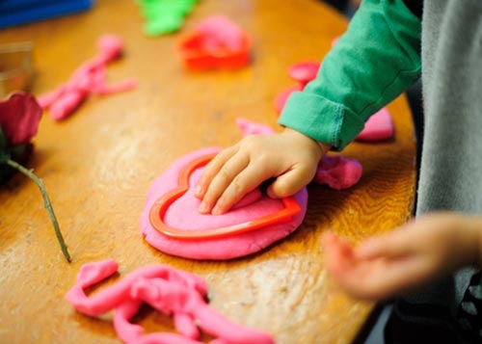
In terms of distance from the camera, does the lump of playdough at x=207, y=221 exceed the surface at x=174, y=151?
No

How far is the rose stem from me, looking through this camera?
54 cm

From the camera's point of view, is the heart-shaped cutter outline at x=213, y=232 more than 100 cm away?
No

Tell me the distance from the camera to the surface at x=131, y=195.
57 cm

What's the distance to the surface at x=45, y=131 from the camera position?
68 cm

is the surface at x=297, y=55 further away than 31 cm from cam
Yes

